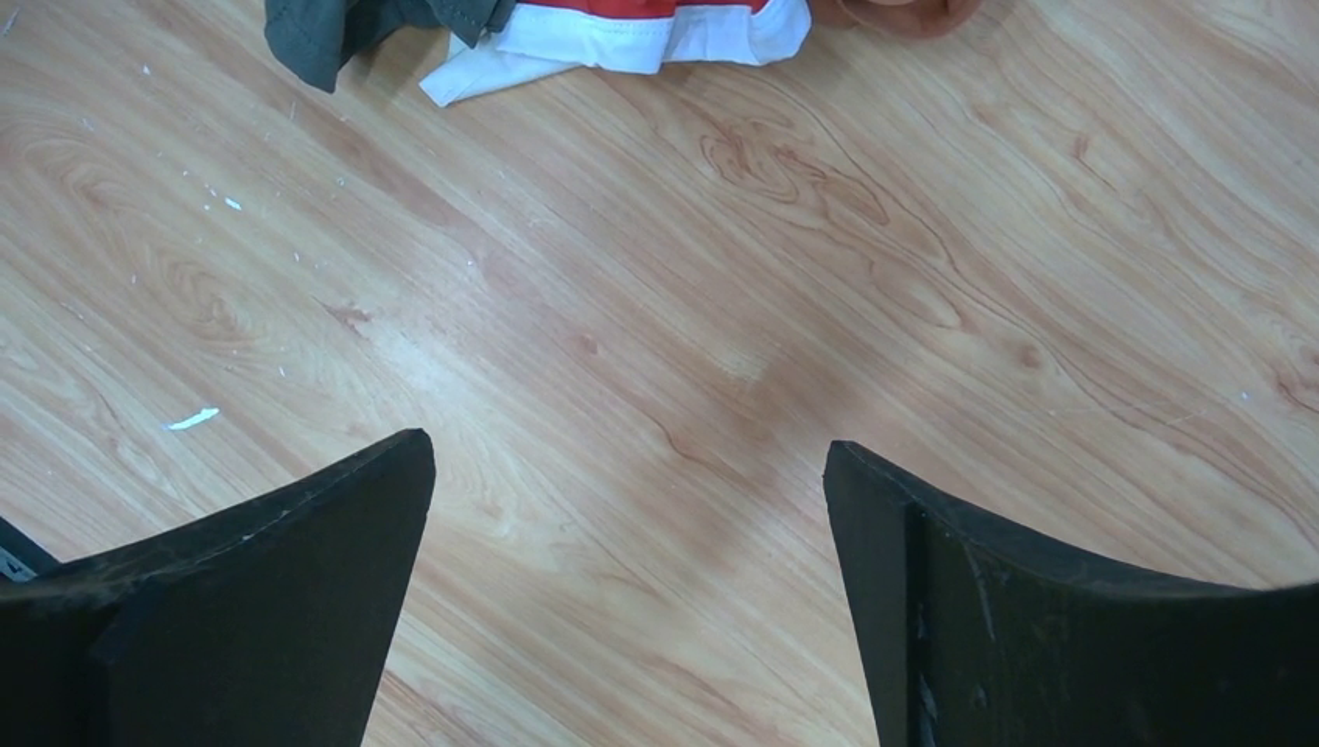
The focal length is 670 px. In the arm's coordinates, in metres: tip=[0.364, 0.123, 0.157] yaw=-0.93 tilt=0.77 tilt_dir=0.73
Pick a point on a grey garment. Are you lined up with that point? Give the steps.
Grey garment: pixel (318, 30)
Going straight down, the gripper lands at: (671, 376)
Offset right in the picture ~ -0.128 m
Offset up in the picture ~ 0.133 m
Picture right, in the arm's axes = (cos(yaw), sin(yaw)) = (cos(-0.93), sin(-0.93)) = (0.598, -0.802)
Picture up, in the arm's axes = (-sin(yaw), cos(yaw)) = (0.802, 0.598)
Move = offset right * picture right + offset up * picture up = -0.128 * (0.598, -0.802) + 0.133 * (0.802, 0.598) = (0.030, 0.182) m
Goal = tip + move = (0.364, 0.123) + (0.030, 0.182) = (0.394, 0.305) m
Length of the move = sqrt(0.030**2 + 0.182**2) = 0.184 m
Lined up (within 0.02 m)? 0.184 >= 0.02, so no
